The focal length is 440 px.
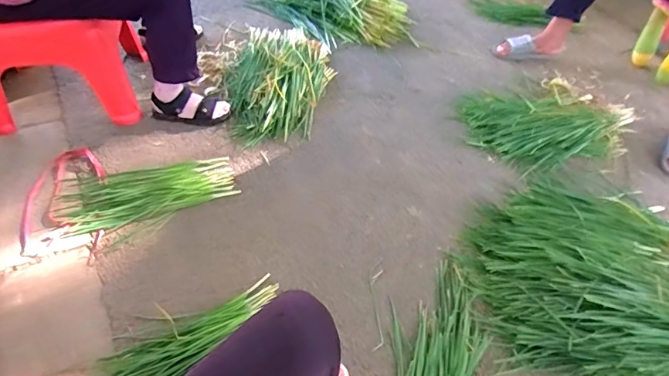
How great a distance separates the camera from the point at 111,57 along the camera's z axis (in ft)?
4.320

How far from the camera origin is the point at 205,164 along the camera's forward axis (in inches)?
47.05

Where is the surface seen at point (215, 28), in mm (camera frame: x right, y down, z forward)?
(-445, -592, 1636)

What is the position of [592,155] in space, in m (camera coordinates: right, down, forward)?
(0.746, -0.094, 1.307)

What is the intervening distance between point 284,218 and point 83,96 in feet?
2.845

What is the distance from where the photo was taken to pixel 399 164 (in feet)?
4.118

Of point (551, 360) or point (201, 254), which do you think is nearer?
point (551, 360)

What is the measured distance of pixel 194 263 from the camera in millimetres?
989

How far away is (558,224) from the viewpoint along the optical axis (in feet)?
3.563

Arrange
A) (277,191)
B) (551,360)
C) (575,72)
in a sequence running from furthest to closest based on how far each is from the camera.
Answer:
1. (575,72)
2. (277,191)
3. (551,360)

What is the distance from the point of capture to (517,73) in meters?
1.629

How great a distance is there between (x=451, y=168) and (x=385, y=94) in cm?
36.1

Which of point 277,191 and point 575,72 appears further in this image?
point 575,72

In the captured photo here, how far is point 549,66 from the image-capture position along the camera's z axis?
1658mm

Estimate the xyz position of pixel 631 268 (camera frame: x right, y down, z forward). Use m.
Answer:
(0.641, 0.174, 0.973)

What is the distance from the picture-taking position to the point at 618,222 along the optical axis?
109.1cm

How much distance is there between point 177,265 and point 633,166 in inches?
51.17

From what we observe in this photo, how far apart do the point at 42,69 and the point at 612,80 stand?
198.8 centimetres

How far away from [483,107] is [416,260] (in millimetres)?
650

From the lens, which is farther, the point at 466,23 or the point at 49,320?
the point at 466,23

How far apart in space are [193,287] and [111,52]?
0.795 metres

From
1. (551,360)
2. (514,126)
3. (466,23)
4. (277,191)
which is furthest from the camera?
(466,23)

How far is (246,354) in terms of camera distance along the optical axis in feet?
1.425
